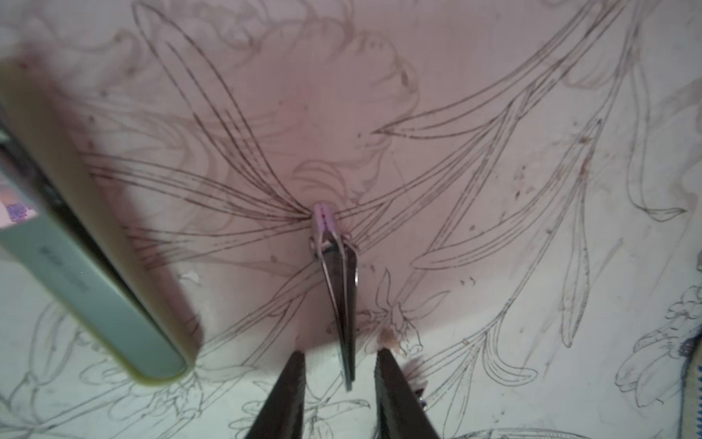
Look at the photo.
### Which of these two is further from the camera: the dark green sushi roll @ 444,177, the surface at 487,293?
The camera can't see the dark green sushi roll from here.

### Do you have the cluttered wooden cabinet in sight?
no

